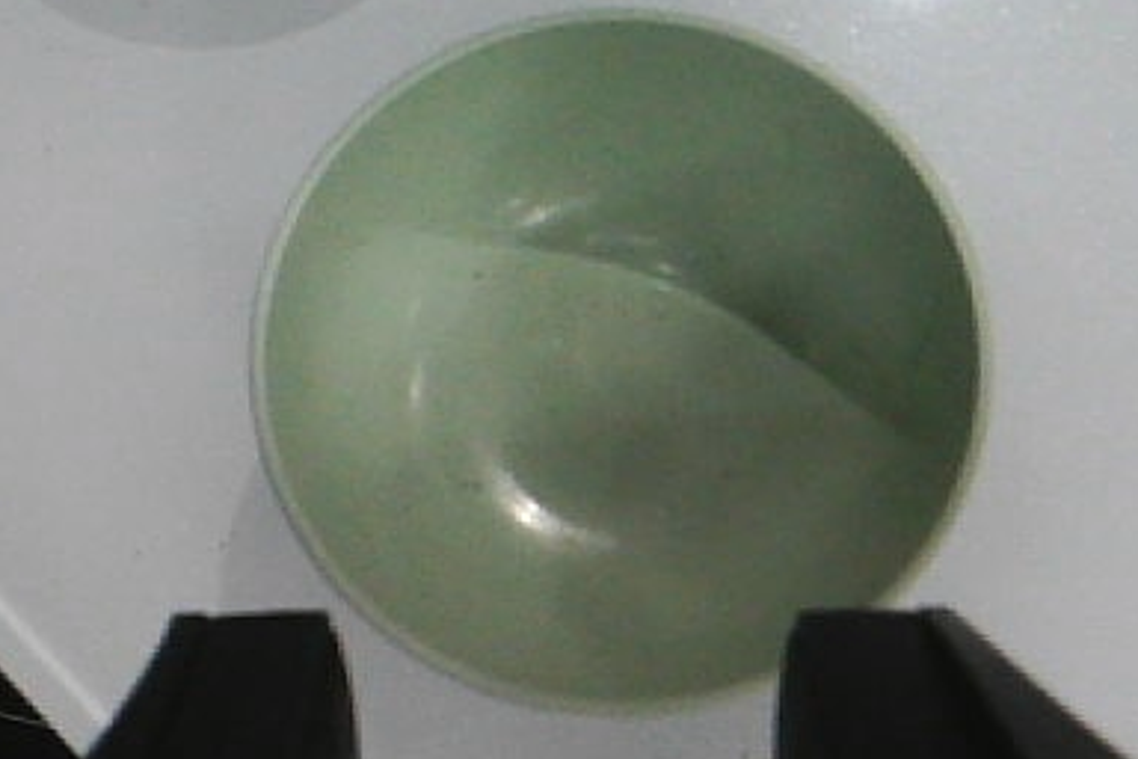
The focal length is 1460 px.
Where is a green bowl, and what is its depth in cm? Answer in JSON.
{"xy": [620, 336], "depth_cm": 31.0}
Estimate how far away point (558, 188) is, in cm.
30.7
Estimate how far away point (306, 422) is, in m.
0.272
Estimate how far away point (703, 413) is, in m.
0.306
